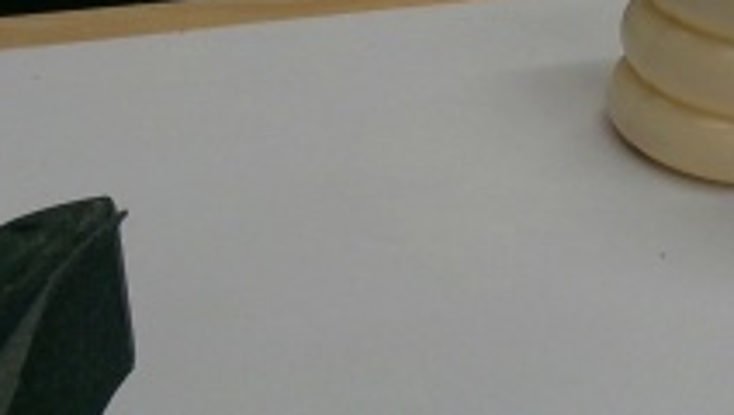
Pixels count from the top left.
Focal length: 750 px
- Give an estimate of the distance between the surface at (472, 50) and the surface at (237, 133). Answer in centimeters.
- 15.6 centimeters
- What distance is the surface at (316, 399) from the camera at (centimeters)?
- 22.3 centimeters
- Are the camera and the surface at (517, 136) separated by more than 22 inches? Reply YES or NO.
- NO
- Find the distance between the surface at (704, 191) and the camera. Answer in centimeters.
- 31.6 centimeters
